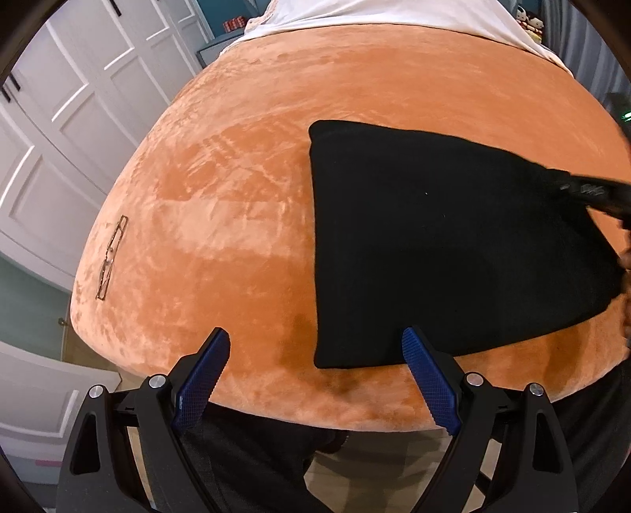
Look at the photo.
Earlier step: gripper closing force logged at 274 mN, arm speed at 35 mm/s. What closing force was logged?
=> 274 mN
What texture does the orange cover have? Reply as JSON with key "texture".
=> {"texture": "plush"}
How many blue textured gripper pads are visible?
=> There are two blue textured gripper pads.
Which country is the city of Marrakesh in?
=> Morocco
Find the distance between the black pants near (434, 245) and the camera. (in cm) A rough figure will do. Digits only.
=> 17
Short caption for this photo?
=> Folded black fabric on a bed
